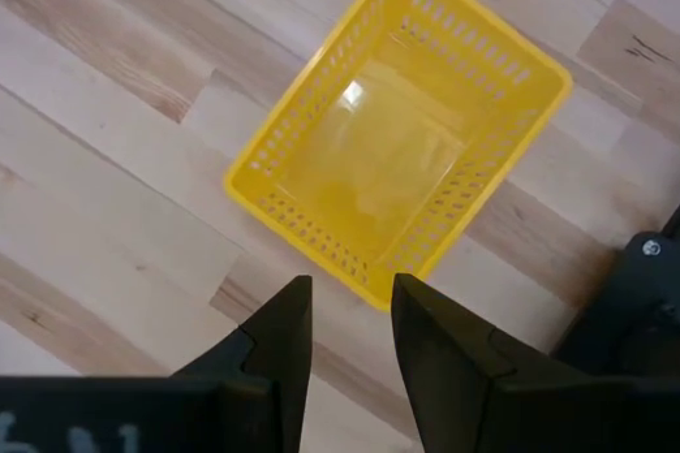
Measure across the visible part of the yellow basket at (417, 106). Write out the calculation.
Actual size ~ 15.3 cm
Edges: (304, 253), (489, 11)
Apparent size = sqrt((489 - 304)**2 + (253 - 11)**2) = 305 px
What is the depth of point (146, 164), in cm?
27.9
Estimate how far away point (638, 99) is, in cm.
26.6
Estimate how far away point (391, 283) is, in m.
0.24
